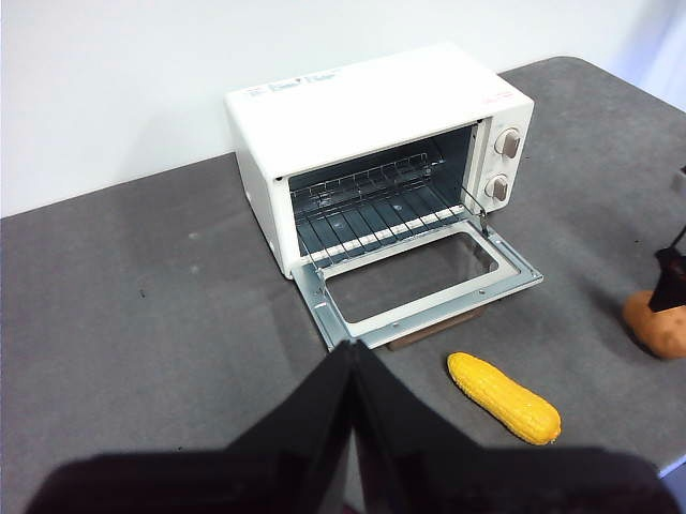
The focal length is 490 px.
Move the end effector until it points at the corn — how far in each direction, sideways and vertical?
right 6.9 in; down 10.1 in
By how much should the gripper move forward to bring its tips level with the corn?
12.5 in
